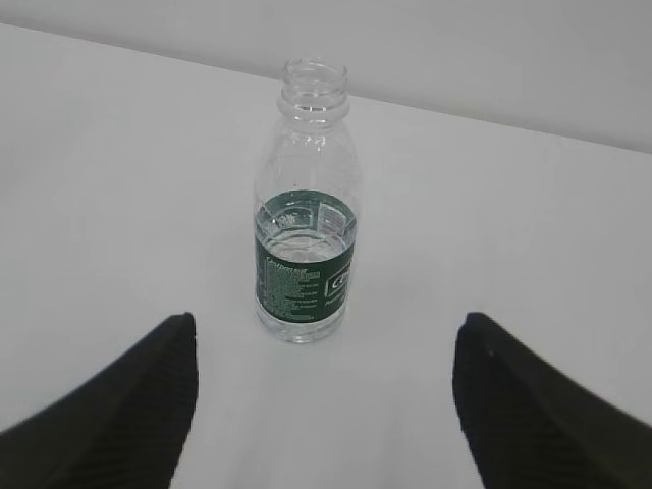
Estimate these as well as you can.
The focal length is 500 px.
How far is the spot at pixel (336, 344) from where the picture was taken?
32.3 cm.
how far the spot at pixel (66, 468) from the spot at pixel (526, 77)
55.2 cm.
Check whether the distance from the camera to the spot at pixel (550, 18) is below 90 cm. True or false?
True.
